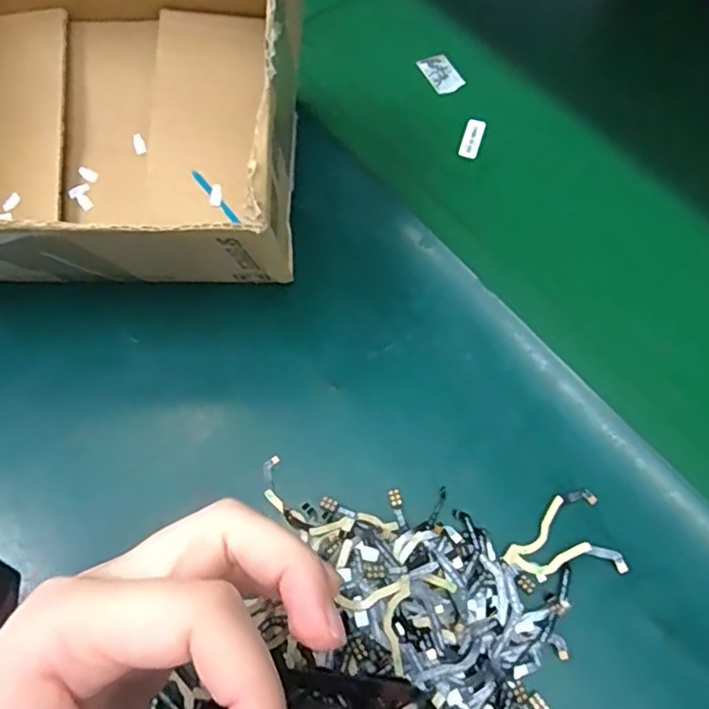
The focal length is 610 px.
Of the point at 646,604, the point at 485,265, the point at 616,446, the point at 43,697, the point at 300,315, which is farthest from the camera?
the point at 485,265

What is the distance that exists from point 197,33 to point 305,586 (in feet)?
0.938

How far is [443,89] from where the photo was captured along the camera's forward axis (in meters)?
0.398

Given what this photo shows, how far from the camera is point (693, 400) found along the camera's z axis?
13.79 inches

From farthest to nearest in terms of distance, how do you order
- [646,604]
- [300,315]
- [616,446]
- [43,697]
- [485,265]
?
1. [485,265]
2. [300,315]
3. [616,446]
4. [646,604]
5. [43,697]

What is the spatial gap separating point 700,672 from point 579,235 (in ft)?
0.785

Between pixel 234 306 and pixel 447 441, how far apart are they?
129mm

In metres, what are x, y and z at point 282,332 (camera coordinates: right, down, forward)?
(-0.037, -0.011, 0.312)

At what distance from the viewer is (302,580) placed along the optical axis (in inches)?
6.50

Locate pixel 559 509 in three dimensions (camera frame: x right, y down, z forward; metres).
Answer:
(0.089, 0.067, 0.266)

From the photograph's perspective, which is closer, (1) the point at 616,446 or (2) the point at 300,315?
(1) the point at 616,446

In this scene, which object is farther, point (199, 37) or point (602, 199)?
point (602, 199)

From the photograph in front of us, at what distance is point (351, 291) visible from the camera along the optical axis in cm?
31.5

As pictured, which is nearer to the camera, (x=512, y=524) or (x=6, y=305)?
(x=512, y=524)

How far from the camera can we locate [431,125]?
1.262 ft

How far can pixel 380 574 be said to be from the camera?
0.819 ft

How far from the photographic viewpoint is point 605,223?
1.226ft

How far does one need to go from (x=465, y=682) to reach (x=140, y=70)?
0.327m

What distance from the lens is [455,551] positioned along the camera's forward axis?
25.8 centimetres

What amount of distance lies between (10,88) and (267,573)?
0.304 meters

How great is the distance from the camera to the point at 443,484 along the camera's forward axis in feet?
0.892

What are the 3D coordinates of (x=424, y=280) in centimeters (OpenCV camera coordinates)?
(3.6, -3.8, 31.8)

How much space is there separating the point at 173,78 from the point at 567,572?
12.04 inches
